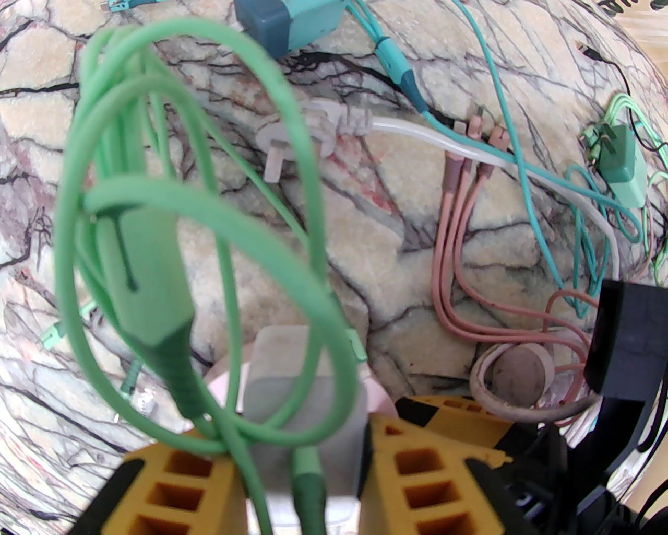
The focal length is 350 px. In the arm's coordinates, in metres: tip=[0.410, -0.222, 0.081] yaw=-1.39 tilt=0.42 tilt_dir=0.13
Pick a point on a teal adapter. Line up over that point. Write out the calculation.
Teal adapter: at (284, 26)
Where the gripper would land: (287, 418)
Gap right in the image ≈ -0.002 m
Gap up in the image ≈ 0.138 m
Image right, in the arm's axes = (cos(yaw), sin(yaw)) = (cos(-1.39), sin(-1.39)) = (0.180, -0.984)
Image up, in the arm's axes = (-sin(yaw), cos(yaw)) = (0.984, 0.180)
Move = gap right * image right + gap up * image up = -0.002 * (0.180, -0.984) + 0.138 * (0.984, 0.180) = (0.135, 0.027) m
Goal = tip + move = (0.410, -0.222) + (0.135, 0.027) = (0.545, -0.195) m
Distance to move = sqrt(0.135^2 + 0.027^2) = 0.138 m
Lined up before the move (within 0.02 m)? 0.138 >= 0.02, so no
